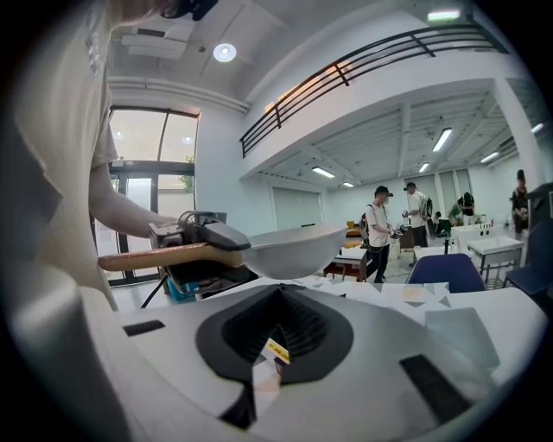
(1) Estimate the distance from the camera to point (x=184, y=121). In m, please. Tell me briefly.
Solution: Maybe 2.70 m.
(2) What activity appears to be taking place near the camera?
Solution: Someone working at a table with handheld equipment
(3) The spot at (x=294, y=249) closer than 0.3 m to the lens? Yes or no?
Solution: yes
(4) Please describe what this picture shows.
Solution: A fisheye view from a gripper shows a person close by on the left, a white bowl-shaped object in front, and several people standing among tables and chairs in a bright white hall with a railed upper level.
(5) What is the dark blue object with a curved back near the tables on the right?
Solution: A chair
